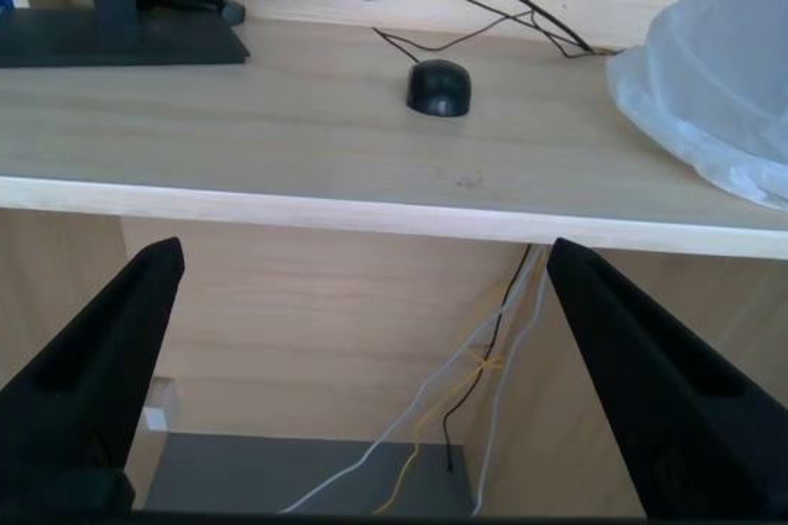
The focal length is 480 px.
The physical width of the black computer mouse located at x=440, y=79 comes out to 4.8 cm.
